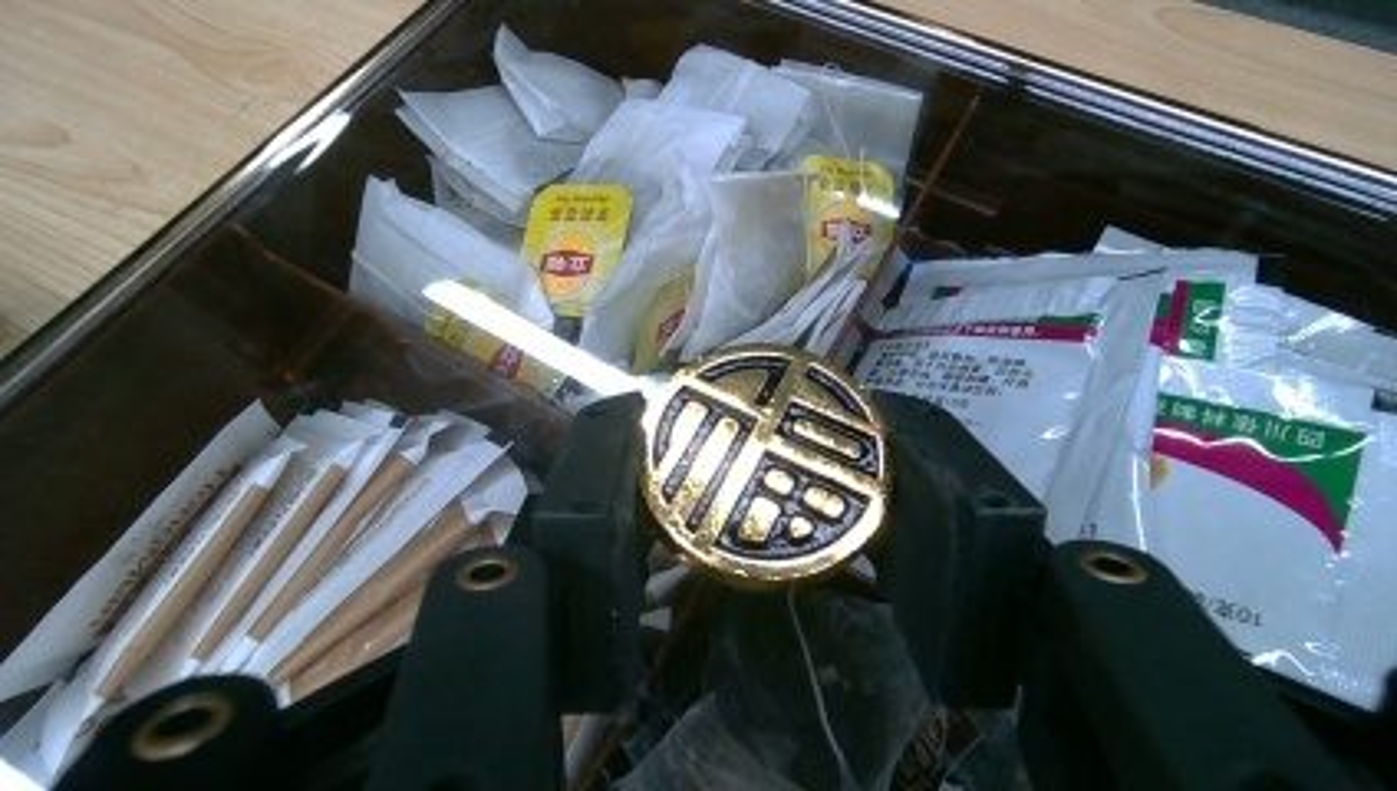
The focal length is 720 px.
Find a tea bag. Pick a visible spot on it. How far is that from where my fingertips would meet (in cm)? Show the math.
Where the fingertips would meet: pixel (753, 437), depth ≈ 11.2 cm
Tea bag: pixel (565, 93), depth ≈ 19.1 cm
Ahead = object depth - fingertip depth = 19.1 - 11.2 = 7.9 cm
Right of the fingertips ≈ -4.4 cm
Down from the fingertips ≈ -8.7 cm
Distance = sqrt(ahead^2 + right^2 + down^2) = sqrt(7.9^2 + (-4.4)^2 + (-8.7)^2) = 12.5 cm
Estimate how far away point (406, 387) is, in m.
0.158
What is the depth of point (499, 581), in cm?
6.7
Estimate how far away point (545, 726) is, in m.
0.051
